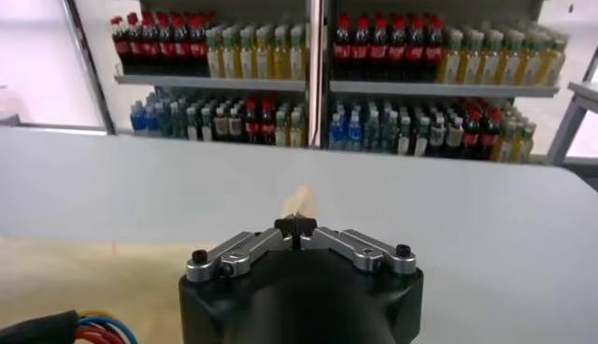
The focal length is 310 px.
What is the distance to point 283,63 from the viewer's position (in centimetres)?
131.1

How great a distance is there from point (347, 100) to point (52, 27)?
6.561 ft

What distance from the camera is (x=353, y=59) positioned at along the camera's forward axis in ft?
4.171

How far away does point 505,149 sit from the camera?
1336 millimetres

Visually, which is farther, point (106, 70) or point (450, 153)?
point (106, 70)

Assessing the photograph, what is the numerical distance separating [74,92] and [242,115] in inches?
62.73

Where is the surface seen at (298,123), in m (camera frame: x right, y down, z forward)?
(-0.010, -0.244, 1.403)

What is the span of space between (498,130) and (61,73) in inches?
106.93

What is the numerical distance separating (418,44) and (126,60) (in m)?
1.266

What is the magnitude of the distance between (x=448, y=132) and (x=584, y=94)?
449 mm

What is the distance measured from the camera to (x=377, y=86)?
1.261 metres

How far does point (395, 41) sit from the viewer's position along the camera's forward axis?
1.225 metres

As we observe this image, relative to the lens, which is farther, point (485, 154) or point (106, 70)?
point (106, 70)

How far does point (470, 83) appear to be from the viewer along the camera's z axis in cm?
125.6

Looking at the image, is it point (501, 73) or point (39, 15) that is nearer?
point (501, 73)

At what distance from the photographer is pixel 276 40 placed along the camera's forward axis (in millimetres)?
1284

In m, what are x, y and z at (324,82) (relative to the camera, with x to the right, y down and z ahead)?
(0.097, -0.386, 1.255)

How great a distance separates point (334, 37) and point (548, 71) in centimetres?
85.5

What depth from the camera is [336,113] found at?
1.439 meters

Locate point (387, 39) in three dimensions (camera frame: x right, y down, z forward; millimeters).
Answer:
(349, -556, 1238)

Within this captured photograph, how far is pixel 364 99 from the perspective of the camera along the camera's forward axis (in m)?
1.525
